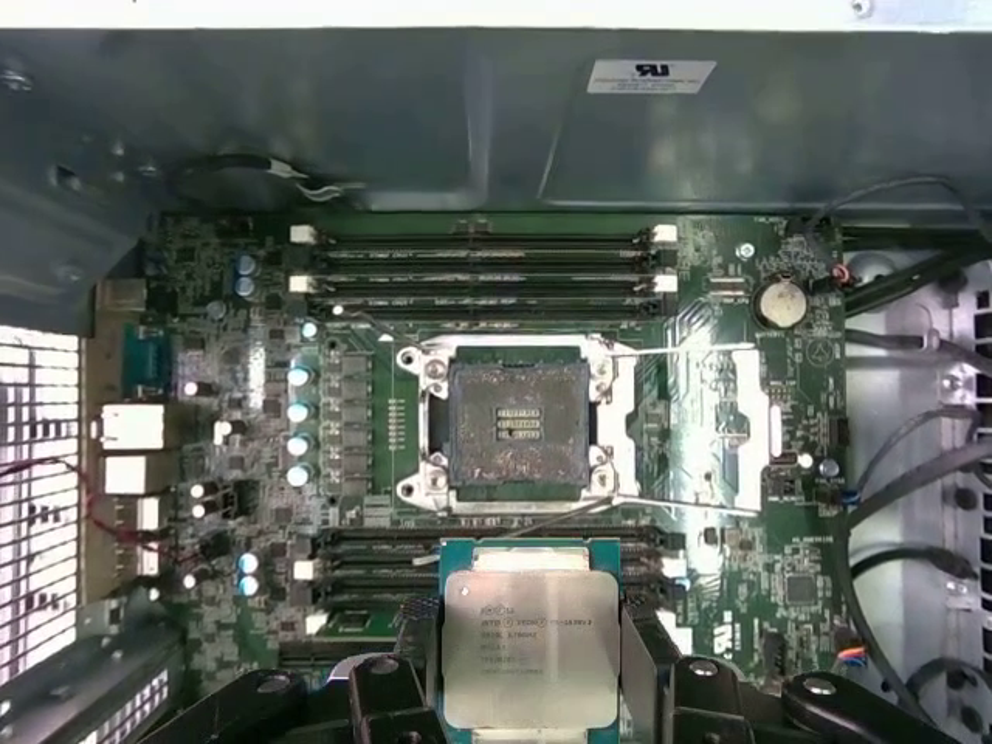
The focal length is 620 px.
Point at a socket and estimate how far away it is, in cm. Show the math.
Pixel: (520, 420)
Endpoints: (451, 423), (588, 423)
Size in pixels = 588 - 451 = 137 px
Real size ≈ 5.7 cm
Distance = focal length * real size / size in pixels = 620 * 5.7 / 137 = 25.8 cm
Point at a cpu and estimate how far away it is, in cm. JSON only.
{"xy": [520, 642], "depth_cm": 14.9}
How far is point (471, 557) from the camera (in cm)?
15.2
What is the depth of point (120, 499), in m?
0.241
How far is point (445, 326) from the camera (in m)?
0.263
